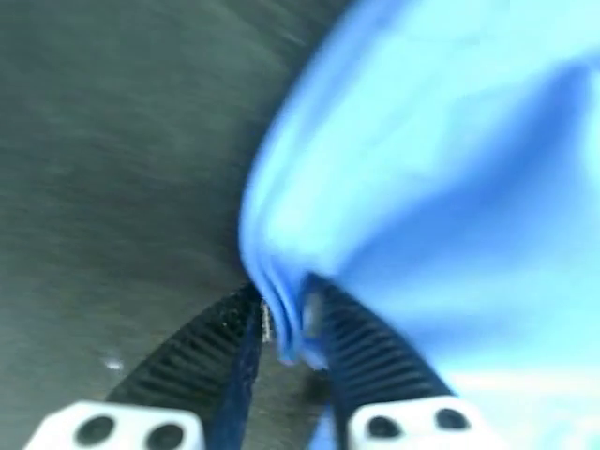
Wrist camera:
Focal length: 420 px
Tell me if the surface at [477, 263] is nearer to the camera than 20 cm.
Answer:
Yep
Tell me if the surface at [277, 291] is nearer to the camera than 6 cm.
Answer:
Nope
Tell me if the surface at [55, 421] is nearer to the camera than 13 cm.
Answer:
Yep
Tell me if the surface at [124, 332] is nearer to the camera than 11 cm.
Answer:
Nope
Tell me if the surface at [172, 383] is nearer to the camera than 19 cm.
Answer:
Yep
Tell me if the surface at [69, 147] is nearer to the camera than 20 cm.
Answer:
Yep
